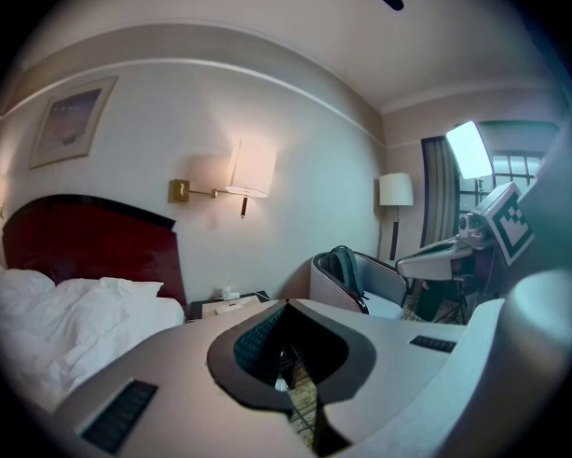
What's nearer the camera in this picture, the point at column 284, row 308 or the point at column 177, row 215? the point at column 284, row 308
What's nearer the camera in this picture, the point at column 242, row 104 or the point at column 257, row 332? the point at column 257, row 332
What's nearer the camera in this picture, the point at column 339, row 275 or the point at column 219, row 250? the point at column 219, row 250
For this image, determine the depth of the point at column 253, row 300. 85.3 cm
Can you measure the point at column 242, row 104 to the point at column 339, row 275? 143.5 cm
